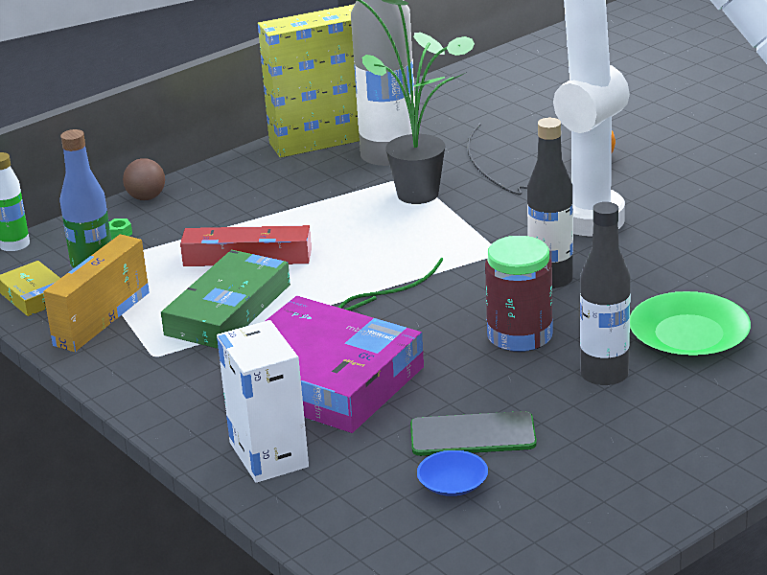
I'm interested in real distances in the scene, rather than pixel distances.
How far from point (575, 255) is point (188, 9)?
11.747ft

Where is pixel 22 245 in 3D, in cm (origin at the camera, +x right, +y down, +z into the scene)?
(-51.8, -6.0, 260.1)

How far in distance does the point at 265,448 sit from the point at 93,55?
369.6 centimetres

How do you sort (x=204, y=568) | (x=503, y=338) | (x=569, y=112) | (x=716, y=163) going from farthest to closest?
(x=204, y=568) → (x=716, y=163) → (x=569, y=112) → (x=503, y=338)

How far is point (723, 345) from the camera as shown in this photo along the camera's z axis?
7.417 feet

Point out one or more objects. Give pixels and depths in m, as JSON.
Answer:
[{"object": "box", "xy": [309, 80], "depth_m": 2.762}]

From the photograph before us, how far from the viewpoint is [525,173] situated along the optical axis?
2.716 m

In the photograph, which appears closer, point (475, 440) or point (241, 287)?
point (475, 440)

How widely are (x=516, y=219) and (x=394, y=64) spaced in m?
0.304

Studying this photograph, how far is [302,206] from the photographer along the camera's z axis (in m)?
2.665

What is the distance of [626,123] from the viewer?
284.5cm

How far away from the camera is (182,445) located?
2.163 metres

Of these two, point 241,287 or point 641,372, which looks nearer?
point 641,372

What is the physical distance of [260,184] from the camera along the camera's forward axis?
2.735 m

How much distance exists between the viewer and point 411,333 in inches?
88.49

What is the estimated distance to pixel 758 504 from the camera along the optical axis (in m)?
2.010

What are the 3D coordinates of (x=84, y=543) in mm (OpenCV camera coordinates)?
(-506, 435, 3072)

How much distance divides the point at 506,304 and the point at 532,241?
0.291ft
